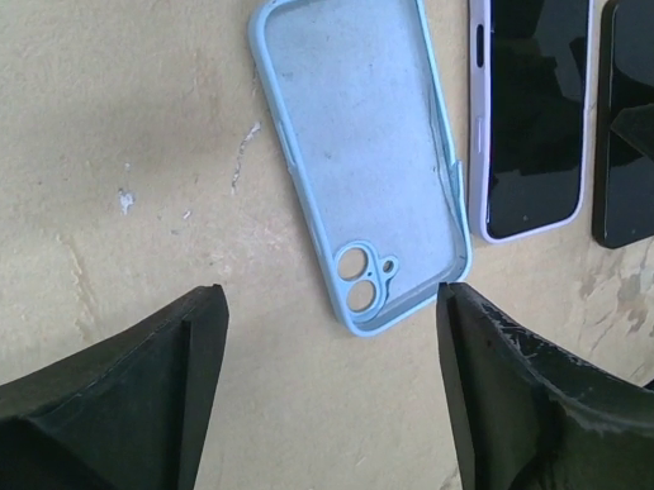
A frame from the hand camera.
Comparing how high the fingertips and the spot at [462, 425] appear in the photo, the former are higher.
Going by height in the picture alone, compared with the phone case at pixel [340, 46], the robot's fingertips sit lower.
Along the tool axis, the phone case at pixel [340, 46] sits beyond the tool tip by 11.7 centimeters.
